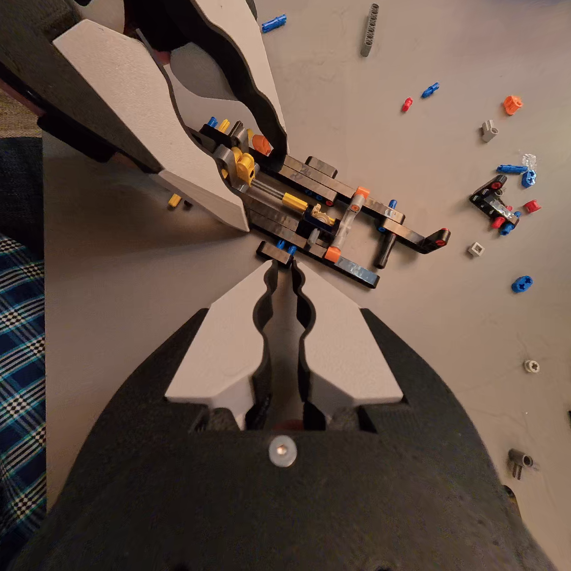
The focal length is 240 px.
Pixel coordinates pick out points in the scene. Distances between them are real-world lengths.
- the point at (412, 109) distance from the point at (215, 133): 6.6 inches
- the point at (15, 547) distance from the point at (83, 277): 5.1 inches
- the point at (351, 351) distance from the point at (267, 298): 1.6 inches
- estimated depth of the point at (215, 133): 6.3 inches
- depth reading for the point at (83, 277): 5.5 inches
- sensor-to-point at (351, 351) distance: 3.0 inches
